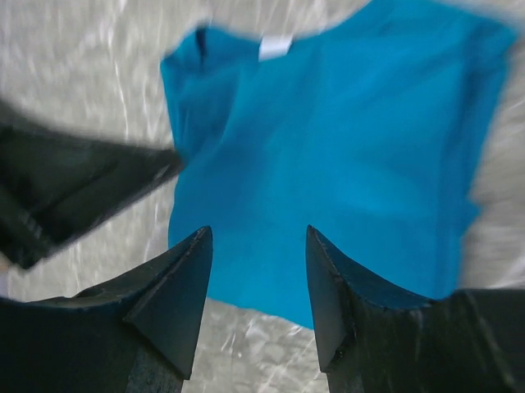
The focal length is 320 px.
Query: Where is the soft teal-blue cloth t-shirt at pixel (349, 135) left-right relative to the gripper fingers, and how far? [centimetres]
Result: 6 centimetres right to line up with the soft teal-blue cloth t-shirt at pixel (349, 135).
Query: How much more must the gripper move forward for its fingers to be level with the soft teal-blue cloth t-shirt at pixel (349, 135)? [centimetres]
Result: The soft teal-blue cloth t-shirt at pixel (349, 135): 8 centimetres.
